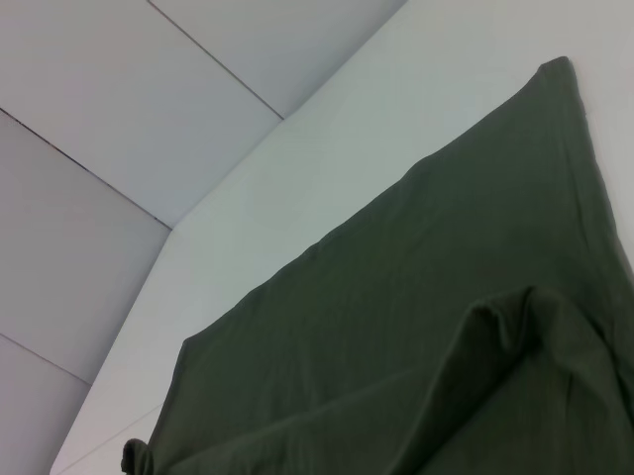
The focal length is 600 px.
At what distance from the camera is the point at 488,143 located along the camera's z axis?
0.455 metres

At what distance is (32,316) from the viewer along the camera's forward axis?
1049 millimetres

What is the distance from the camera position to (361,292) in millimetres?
471

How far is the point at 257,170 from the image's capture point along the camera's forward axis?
3.381ft

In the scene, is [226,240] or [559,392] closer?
[559,392]

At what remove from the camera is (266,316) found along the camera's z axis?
0.593 meters

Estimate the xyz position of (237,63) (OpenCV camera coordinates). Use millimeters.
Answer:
(-145, -299, 1027)

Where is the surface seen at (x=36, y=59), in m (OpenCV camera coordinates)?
(-0.509, -0.320, 1.078)

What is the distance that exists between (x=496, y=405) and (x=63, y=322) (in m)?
0.967

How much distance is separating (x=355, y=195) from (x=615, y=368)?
1.244 feet

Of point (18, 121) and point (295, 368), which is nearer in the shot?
point (295, 368)

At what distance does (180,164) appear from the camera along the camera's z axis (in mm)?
1199

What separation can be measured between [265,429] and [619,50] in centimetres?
36.5

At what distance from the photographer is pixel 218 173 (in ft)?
3.946

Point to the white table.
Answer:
(327, 168)

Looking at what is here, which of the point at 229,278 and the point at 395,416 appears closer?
the point at 395,416

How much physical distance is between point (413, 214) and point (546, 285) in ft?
0.584

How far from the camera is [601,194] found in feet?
1.076
